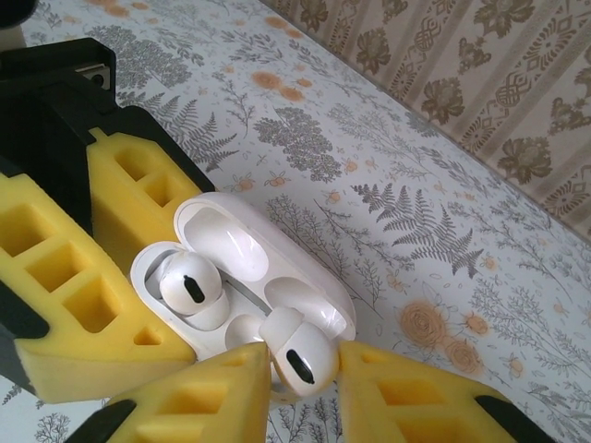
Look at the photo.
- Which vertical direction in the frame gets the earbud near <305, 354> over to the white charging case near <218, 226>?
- Up.
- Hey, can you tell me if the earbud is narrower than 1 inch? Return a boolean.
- True
